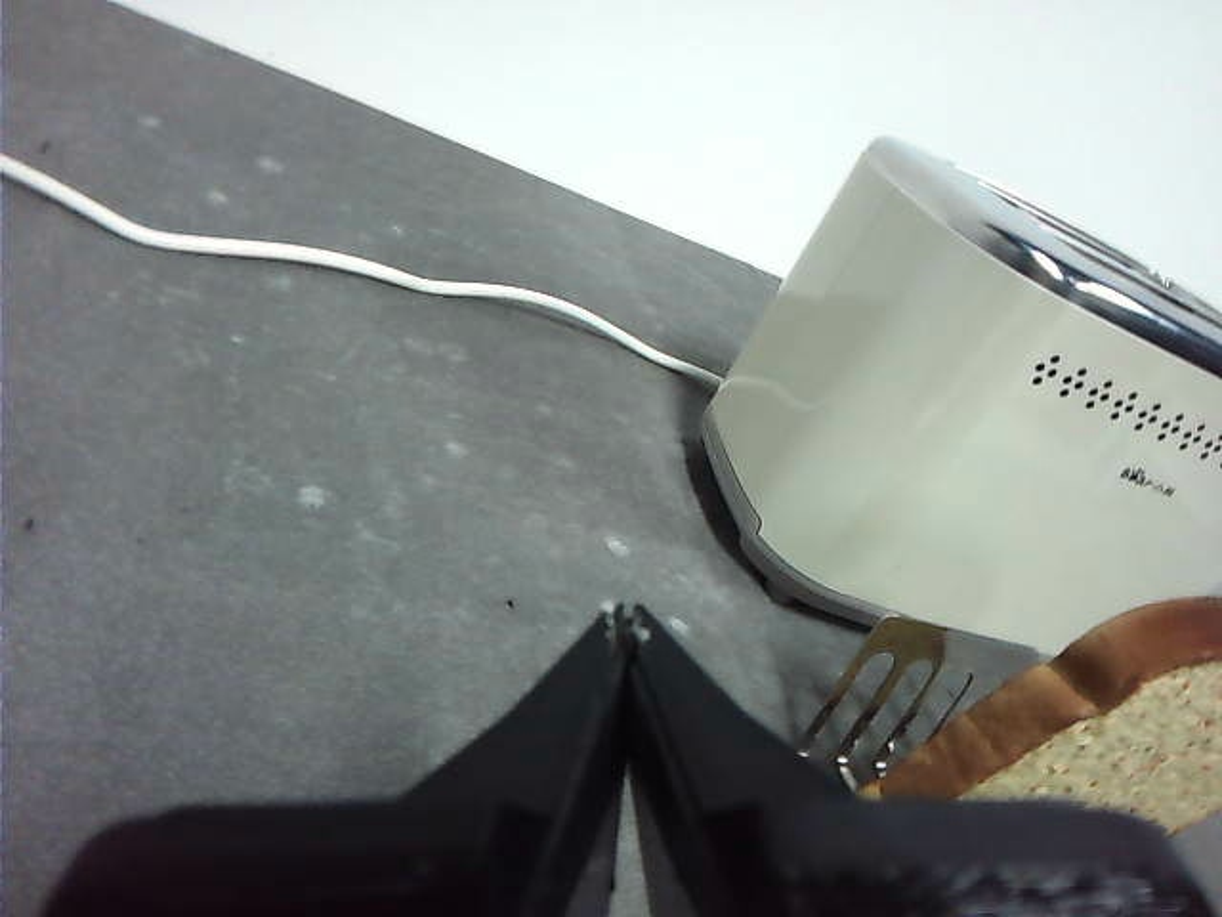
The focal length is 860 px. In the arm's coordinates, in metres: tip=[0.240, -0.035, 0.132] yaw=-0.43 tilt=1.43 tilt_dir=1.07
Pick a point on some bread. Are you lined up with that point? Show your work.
Bread: pixel (1114, 725)
Going straight down, the gripper lands: below the picture
Gap right in the picture ~ 0.141 m
Gap up in the picture ~ 0.064 m
Picture right, in the arm's axes = (cos(yaw), sin(yaw)) = (cos(-0.43), sin(-0.43)) = (0.909, -0.417)
Picture up, in the arm's axes = (-sin(yaw), cos(yaw)) = (0.417, 0.909)
Move = gap right * picture right + gap up * picture up = 0.141 * (0.909, -0.417) + 0.064 * (0.417, 0.909) = (0.155, -0.001) m
Target = tip + move = (0.240, -0.035) + (0.155, -0.001) = (0.395, -0.036) m
Length of the move = sqrt(0.155**2 + (-0.001)**2) = 0.155 m
Lined up (within 0.02 m)? 0.155 >= 0.02, so no
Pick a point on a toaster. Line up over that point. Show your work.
Toaster: pixel (961, 425)
Going straight down, the gripper lands: below the picture
Gap right in the picture ~ 0.141 m
Gap up in the picture ~ 0.200 m
Picture right, in the arm's axes = (cos(yaw), sin(yaw)) = (cos(-0.43), sin(-0.43)) = (0.909, -0.417)
Picture up, in the arm's axes = (-sin(yaw), cos(yaw)) = (0.417, 0.909)
Move = gap right * picture right + gap up * picture up = 0.141 * (0.909, -0.417) + 0.200 * (0.417, 0.909) = (0.212, 0.123) m
Target = tip + move = (0.240, -0.035) + (0.212, 0.123) = (0.452, 0.088) m
Length of the move = sqrt(0.212**2 + 0.123**2) = 0.245 m
Lined up before the move (within 0.02 m)? 0.245 >= 0.02, so no
